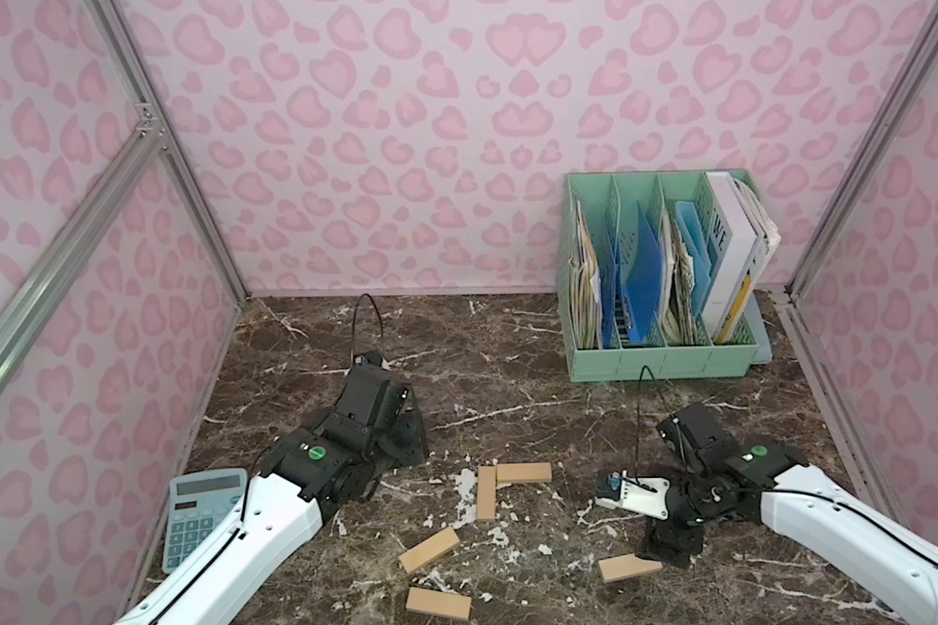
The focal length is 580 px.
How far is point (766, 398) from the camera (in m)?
1.066
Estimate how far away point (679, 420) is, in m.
0.679
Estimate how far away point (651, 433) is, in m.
1.018
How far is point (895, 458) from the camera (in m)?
0.994
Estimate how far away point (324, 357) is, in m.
1.134
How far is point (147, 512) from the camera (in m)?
0.967
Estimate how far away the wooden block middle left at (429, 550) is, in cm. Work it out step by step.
Endpoints: (402, 566), (456, 534)
Physical span ~ 9.2 cm
Span in pixels = sqrt((456 - 402)**2 + (566 - 534)**2) = 63 px
Depth = focal length * physical span / span in pixels = 580 * 9.2 / 63 = 84.7 cm
